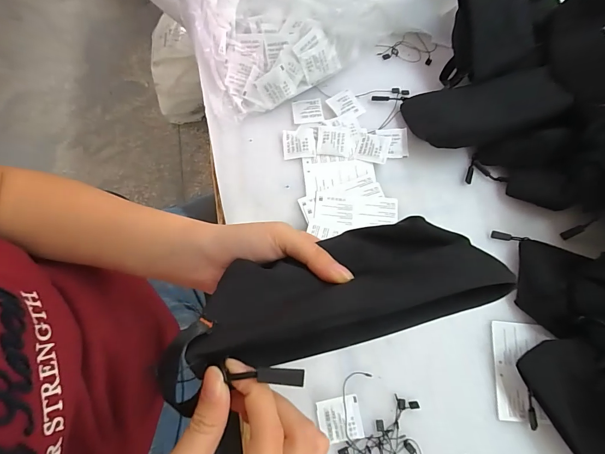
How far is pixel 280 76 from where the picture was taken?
0.438 metres

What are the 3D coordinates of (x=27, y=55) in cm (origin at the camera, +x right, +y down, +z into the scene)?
(-113.9, -71.0, 141.2)

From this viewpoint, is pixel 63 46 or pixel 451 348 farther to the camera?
pixel 63 46

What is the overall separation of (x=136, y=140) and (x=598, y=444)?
1421 mm

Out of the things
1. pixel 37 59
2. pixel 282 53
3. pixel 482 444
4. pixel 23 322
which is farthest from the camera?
pixel 37 59

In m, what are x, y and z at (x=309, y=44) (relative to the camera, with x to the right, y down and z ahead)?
(0.009, -0.232, 0.433)

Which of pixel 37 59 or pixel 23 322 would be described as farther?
pixel 37 59

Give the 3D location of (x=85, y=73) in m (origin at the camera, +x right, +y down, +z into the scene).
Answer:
(-0.873, -0.618, 1.373)

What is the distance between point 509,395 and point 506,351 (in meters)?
0.045

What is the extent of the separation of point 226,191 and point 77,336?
223 millimetres

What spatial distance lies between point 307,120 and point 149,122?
1.083 m

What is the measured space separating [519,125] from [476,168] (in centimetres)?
6.7

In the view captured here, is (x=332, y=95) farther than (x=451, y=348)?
Yes

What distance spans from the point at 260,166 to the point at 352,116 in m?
0.144

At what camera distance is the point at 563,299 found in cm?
35.9

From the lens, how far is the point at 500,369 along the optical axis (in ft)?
1.221

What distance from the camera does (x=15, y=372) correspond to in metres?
0.204

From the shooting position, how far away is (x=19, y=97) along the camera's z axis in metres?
1.326

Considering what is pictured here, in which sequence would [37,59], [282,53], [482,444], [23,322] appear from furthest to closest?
[37,59] → [282,53] → [482,444] → [23,322]

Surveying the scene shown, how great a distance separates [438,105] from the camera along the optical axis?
44.6 cm

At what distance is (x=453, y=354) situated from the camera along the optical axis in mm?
374

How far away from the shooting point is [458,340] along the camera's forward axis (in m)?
0.378

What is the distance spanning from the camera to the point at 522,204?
1.436ft
